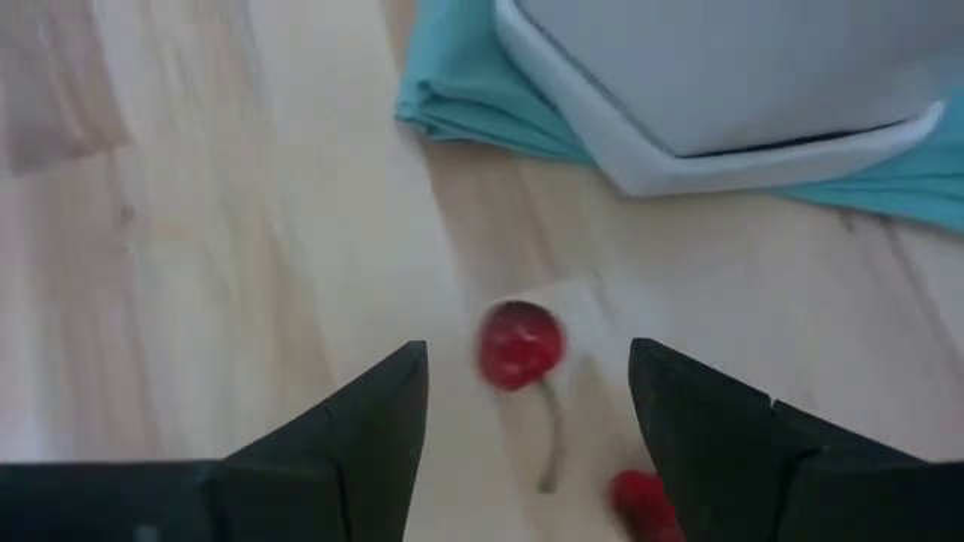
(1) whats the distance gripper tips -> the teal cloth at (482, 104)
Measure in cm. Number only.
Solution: 7.8
